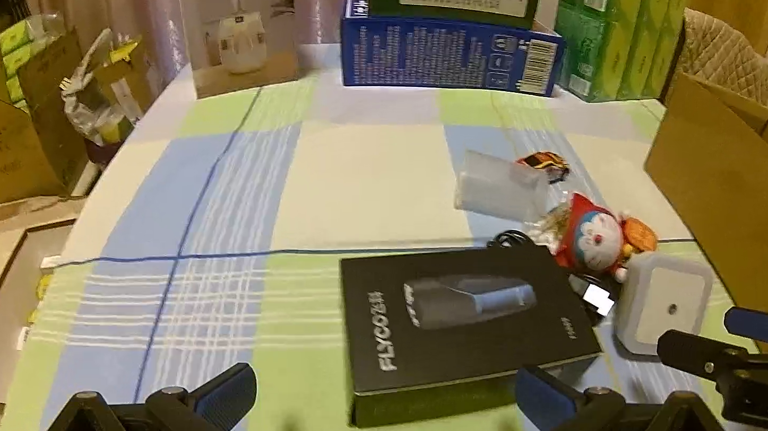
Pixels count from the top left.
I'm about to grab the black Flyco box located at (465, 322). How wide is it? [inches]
3.4 in.
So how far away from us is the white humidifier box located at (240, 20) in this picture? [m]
0.368 m.
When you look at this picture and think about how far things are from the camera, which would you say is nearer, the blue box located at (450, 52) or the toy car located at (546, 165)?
The toy car.
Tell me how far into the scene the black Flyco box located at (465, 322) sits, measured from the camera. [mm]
187 mm.
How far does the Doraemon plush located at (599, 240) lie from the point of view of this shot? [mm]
226 mm.
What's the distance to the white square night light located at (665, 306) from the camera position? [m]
0.203 m.
